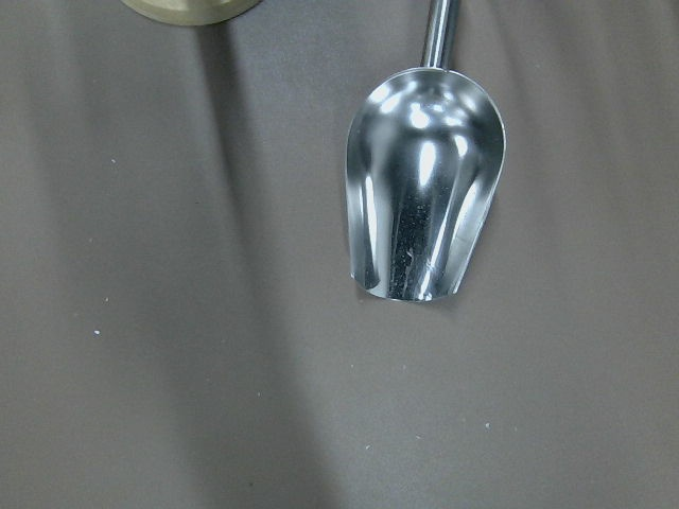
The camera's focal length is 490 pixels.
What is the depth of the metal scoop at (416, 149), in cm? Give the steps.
Actual size ≈ 9.7 cm
Edge pixels: (347, 143), (503, 157)
Apparent size = √((503 − 347)² + (157 − 143)²) = 157 px
Distance = focal length × actual size / apparent size = 490 × 9.7 / 157 = 30.3 cm
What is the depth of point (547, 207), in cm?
33.7
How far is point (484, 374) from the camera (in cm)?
33.7
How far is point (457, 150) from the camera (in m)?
0.303
